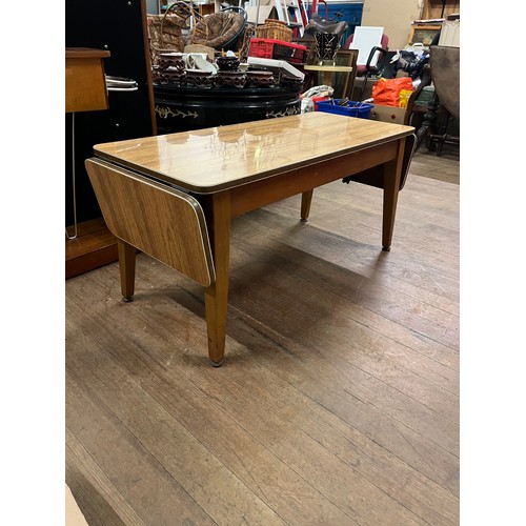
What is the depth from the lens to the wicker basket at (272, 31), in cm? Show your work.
Edges: (255, 28), (293, 33)
Actual span across the line of sight: about 34.8 cm
Apparent span = sqrt((293 - 255)^2 + (33 - 28)^2) = 38 px
Focal length: about 420 px
Distance from the camera = focal length * actual span / apparent span = 420 * 34.8 / 38 = 384.6 cm
